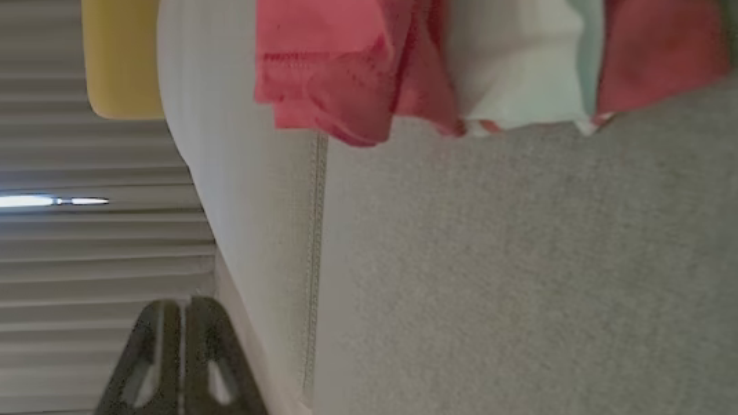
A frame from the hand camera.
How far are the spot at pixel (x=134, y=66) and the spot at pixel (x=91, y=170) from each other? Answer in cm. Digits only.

108.8

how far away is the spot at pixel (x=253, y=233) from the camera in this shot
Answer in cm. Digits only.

71.9

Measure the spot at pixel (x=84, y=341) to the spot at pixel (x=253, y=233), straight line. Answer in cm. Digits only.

351.9

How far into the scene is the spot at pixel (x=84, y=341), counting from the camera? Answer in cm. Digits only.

378.4

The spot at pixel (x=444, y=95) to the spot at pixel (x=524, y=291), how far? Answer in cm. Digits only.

6.7

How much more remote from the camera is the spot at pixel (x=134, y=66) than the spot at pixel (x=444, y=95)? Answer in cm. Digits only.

251.0

